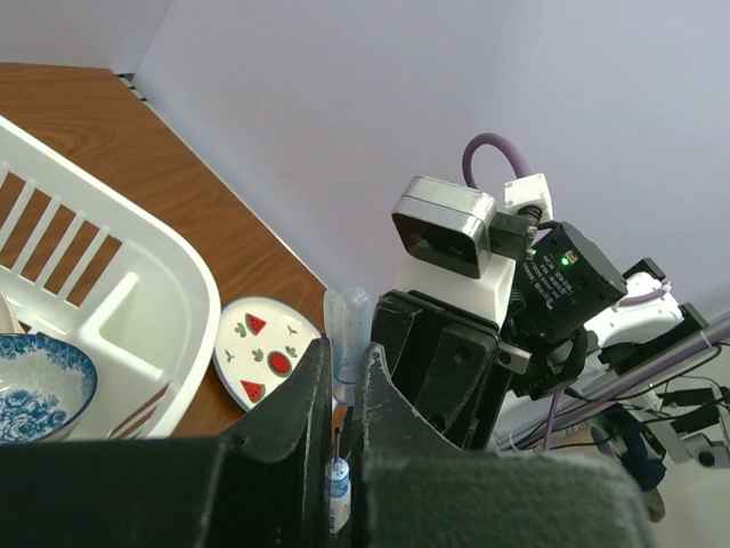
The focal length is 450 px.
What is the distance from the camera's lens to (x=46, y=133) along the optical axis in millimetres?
596

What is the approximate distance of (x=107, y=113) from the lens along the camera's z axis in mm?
712

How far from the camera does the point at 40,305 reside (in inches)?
16.89

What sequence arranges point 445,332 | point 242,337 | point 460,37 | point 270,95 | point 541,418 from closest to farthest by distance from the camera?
point 445,332 < point 242,337 < point 460,37 < point 270,95 < point 541,418

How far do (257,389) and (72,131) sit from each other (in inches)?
17.99

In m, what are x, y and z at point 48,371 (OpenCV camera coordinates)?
(-0.259, 0.075, 0.351)

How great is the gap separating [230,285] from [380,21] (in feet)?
1.581

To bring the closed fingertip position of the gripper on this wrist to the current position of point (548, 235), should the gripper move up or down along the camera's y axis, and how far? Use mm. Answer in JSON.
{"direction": "up", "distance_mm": 49}

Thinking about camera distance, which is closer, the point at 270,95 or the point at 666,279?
the point at 666,279

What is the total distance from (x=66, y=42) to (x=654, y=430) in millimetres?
1189

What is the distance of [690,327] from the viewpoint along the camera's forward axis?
0.459 metres

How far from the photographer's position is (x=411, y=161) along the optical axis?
77.6 centimetres

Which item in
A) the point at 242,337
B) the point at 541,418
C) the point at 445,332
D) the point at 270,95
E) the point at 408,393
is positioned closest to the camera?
the point at 408,393

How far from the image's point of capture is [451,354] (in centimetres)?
19.6

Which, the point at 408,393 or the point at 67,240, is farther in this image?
the point at 67,240

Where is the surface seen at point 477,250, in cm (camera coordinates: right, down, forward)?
(4.4, -1.1, 18.7)

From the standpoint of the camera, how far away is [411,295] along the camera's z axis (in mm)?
226

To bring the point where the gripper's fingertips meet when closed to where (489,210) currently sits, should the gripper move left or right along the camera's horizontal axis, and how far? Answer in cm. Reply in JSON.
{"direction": "right", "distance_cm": 5.7}

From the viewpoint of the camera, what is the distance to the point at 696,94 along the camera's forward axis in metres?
0.623

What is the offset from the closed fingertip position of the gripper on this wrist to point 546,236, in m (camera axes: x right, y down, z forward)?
(0.110, -0.048, 0.111)

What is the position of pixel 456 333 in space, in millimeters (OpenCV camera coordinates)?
(37, 25, 196)

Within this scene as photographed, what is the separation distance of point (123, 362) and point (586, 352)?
1.210 feet

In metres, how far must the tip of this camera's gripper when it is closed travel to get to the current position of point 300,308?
0.603

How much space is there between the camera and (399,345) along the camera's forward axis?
209 mm

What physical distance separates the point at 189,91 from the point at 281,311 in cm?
48.5

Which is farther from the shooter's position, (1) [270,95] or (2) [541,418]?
(2) [541,418]
